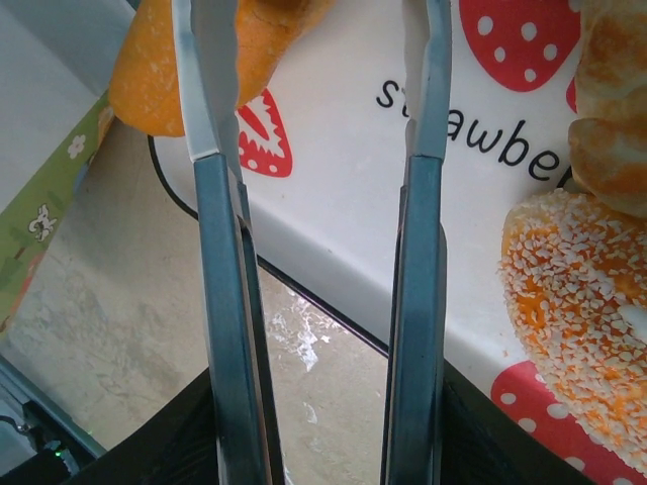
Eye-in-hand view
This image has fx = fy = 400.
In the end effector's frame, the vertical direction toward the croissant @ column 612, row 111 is up.
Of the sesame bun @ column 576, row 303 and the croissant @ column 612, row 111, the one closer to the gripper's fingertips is the sesame bun.
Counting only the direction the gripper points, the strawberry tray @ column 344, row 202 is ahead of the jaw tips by 4 inches.
